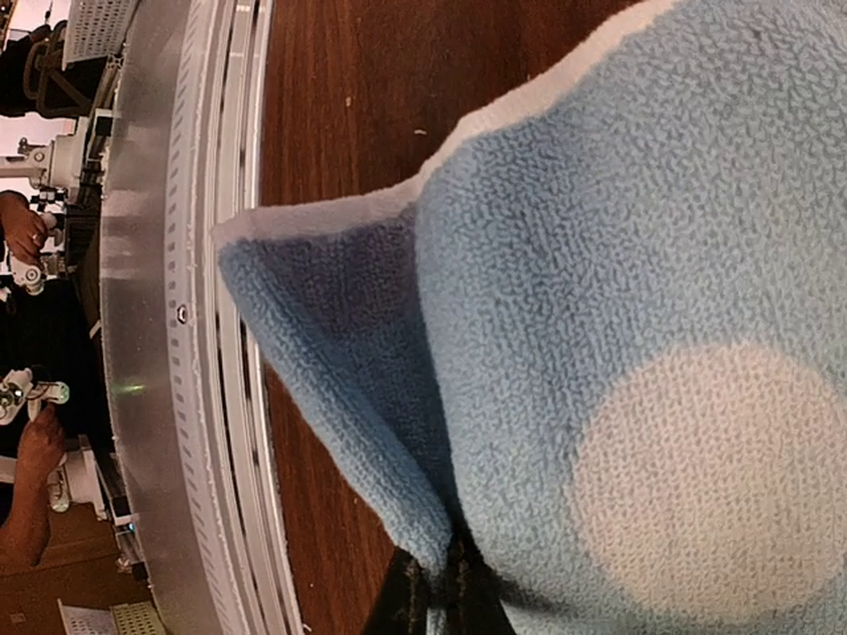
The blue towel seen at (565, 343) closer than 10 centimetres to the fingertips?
Yes
